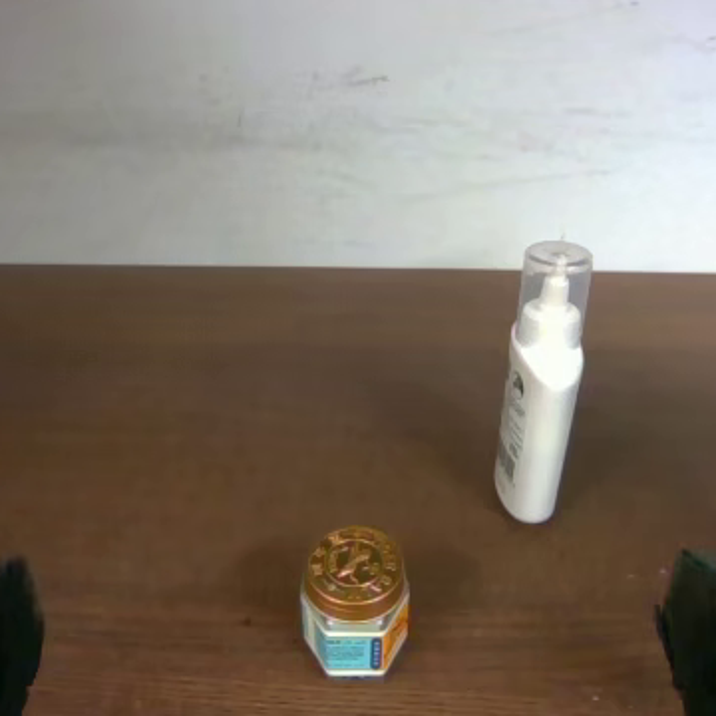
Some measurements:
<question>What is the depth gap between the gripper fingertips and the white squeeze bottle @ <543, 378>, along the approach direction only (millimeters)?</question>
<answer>Still 191 millimeters.</answer>
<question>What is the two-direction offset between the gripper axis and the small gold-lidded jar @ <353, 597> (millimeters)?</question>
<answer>Go 3 millimeters left and 118 millimeters down.</answer>
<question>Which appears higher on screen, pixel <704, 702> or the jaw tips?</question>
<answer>In the camera image, the jaw tips appear higher than pixel <704, 702>.</answer>
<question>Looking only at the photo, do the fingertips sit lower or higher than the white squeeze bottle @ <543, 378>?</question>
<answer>The fingertips are lower in the photo.</answer>
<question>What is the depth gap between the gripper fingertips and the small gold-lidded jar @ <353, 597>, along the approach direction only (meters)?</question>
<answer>That'd be 0.111 meters.</answer>
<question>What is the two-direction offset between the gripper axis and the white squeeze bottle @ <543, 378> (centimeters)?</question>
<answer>It's 8.3 centimeters right and 6.5 centimeters down in the gripper's frame.</answer>
